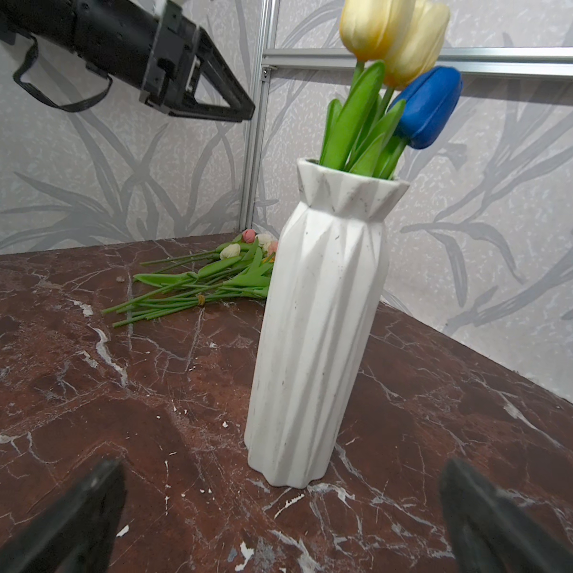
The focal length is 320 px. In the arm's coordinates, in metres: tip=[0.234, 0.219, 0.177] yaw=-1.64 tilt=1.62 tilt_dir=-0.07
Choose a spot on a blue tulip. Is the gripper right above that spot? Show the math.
Blue tulip: at (431, 94)
Going straight down, the gripper lands: below the image
Gap right in the image ≈ 0.071 m
Gap up in the image ≈ 0.141 m
Image right, in the arm's axes = (cos(yaw), sin(yaw)) = (cos(-1.64), sin(-1.64)) = (-0.069, -0.998)
Image up, in the arm's axes = (-sin(yaw), cos(yaw)) = (0.998, -0.069)
Move = gap right × image right + gap up × image up = 0.071 × (-0.069, -0.998) + 0.141 × (0.998, -0.069) = (0.136, -0.081) m
Goal = tip + move = (0.234, 0.219) + (0.136, -0.081) = (0.370, 0.138) m
Length of the move = √(0.136² + (-0.081)²) = 0.158 m
Lined up (within 0.02 m)? 0.158 ≥ 0.02, so no
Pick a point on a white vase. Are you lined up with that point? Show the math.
White vase: at (333, 257)
Going straight down, the gripper lands: below the image
Gap right in the image ≈ 0.033 m
Gap up in the image ≈ 0.120 m
Image right, in the arm's axes = (cos(yaw), sin(yaw)) = (cos(-1.64), sin(-1.64)) = (-0.069, -0.998)
Image up, in the arm's axes = (-sin(yaw), cos(yaw)) = (0.998, -0.069)
Move = gap right × image right + gap up × image up = 0.033 × (-0.069, -0.998) + 0.120 × (0.998, -0.069) = (0.117, -0.041) m
Goal = tip + move = (0.234, 0.219) + (0.117, -0.041) = (0.351, 0.178) m
Length of the move = √(0.117² + (-0.041)²) = 0.124 m
Lined up (within 0.02 m)? 0.124 ≥ 0.02, so no
